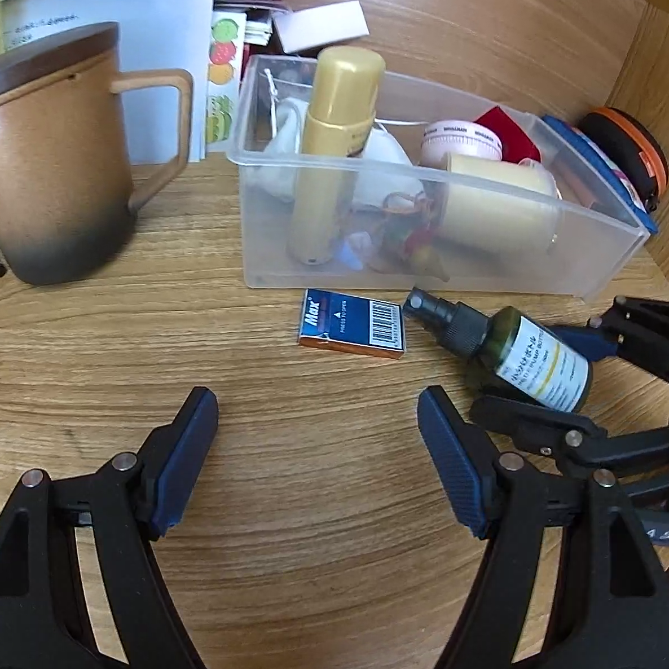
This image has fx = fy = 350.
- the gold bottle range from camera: 4.7 inches
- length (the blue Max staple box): 1.9 inches
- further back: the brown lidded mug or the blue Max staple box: The blue Max staple box
